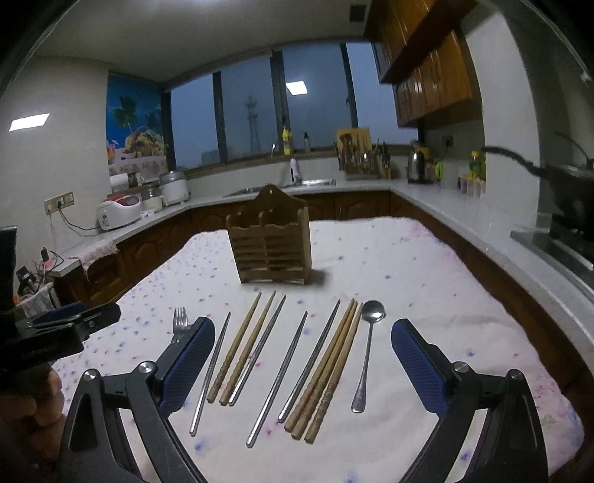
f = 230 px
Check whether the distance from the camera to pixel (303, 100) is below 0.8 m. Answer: nope
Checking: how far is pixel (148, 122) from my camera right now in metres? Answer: I'd estimate 1.59 m.
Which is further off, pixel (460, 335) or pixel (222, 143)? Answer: Pixel (222, 143) is the more distant one.
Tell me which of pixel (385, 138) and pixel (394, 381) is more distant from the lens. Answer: I think pixel (385, 138).
